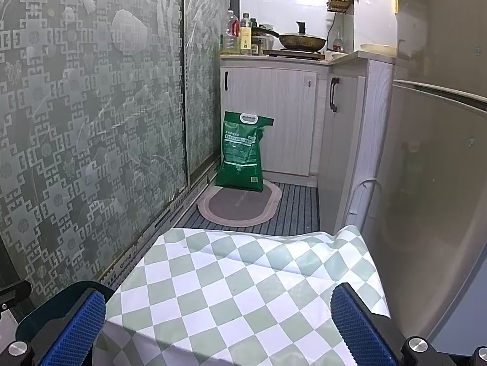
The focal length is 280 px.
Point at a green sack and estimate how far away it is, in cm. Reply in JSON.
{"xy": [239, 171], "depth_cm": 152.1}
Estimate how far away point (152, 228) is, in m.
1.013
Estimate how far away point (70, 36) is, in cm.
47.3
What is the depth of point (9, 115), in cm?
38.6
